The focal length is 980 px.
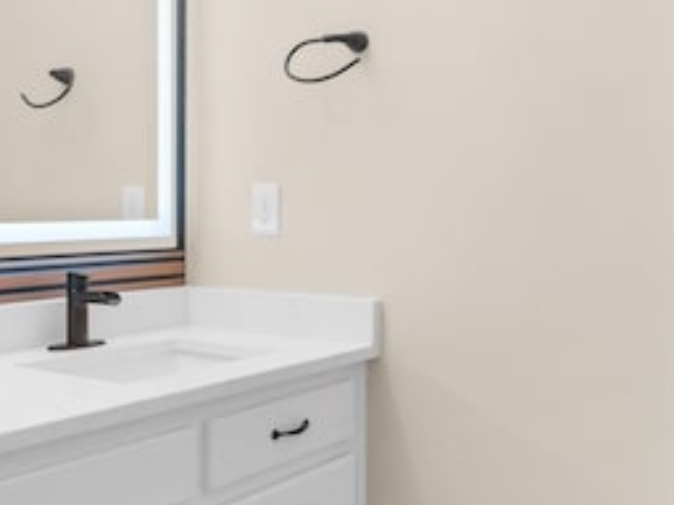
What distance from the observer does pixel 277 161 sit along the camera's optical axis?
2.27 meters

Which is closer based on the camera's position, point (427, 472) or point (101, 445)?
point (101, 445)

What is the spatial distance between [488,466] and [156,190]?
102 cm

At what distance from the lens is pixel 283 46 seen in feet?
7.38

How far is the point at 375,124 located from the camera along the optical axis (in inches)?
83.5

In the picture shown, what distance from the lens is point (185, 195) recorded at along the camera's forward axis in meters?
2.44

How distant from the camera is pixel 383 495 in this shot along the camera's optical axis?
2.16 meters

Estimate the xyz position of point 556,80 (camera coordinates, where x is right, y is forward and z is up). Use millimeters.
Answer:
(419, 1906, 334)

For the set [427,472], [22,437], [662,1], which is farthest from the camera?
[427,472]

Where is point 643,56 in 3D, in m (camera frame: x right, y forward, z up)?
(0.55, 1.81, 0.36)

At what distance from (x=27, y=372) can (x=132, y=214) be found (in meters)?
0.65

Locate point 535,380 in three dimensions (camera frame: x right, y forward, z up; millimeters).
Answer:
(385, 1963, -248)

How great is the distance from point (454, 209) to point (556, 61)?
0.36 meters

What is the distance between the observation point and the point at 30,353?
6.54 feet

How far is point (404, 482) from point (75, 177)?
1.00 meters

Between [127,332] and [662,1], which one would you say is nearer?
[662,1]

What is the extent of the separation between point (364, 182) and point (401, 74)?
0.25 metres

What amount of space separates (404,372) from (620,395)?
0.46 meters

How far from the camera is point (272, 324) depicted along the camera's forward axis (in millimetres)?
2290

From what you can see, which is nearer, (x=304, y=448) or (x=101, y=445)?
(x=101, y=445)

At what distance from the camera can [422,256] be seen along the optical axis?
2080mm

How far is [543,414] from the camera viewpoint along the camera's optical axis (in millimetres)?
1960

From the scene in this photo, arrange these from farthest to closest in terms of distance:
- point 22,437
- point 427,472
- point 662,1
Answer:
point 427,472
point 662,1
point 22,437
